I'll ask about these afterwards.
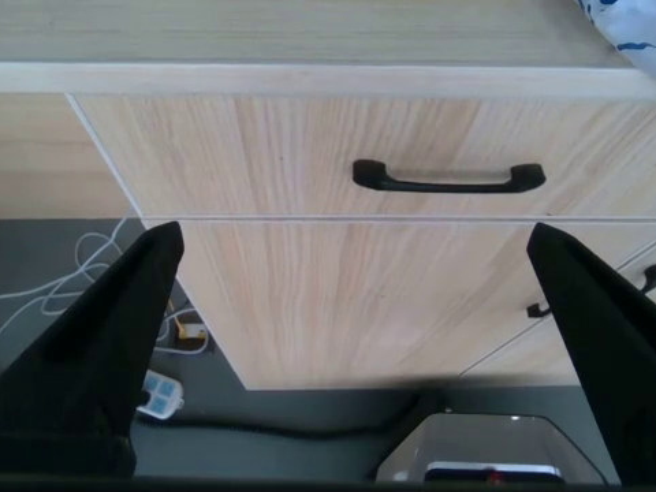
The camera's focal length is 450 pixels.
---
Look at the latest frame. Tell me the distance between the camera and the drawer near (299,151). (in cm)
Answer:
Roughly 27 centimeters.
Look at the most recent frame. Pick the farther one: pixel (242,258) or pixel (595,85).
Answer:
My answer is pixel (242,258).
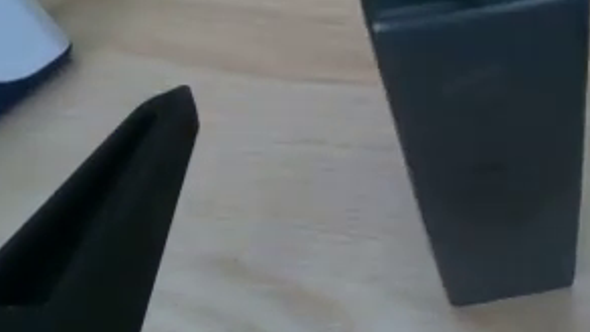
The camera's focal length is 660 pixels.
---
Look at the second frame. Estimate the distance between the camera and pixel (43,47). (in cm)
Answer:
The depth is 27 centimeters.
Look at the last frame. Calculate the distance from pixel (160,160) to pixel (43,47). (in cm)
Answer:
It comes to 19 centimeters.
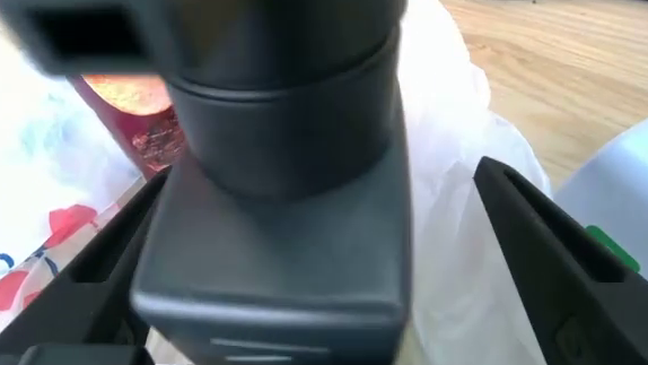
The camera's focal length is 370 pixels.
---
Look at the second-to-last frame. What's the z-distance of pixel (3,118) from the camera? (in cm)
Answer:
Depth: 28 centimeters.
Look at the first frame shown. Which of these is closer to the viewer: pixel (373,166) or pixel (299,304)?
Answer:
Pixel (373,166) is the nearer one.
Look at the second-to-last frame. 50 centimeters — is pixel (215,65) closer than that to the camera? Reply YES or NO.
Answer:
YES
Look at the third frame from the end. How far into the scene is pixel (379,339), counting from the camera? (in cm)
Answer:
Estimated at 62 centimeters.
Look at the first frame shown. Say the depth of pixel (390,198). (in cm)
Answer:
It's roughly 31 centimeters from the lens.
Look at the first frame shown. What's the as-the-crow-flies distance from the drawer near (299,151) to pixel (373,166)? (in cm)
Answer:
They're about 5 centimeters apart.
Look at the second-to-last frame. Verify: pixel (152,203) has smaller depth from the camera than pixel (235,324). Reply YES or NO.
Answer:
YES
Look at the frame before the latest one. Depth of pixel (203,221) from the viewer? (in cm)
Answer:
Pixel (203,221) sits about 22 centimeters away.
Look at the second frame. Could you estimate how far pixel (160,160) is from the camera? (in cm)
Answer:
Estimated at 11 centimeters.
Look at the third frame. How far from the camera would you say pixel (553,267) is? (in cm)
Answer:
I'd say 8 centimeters.
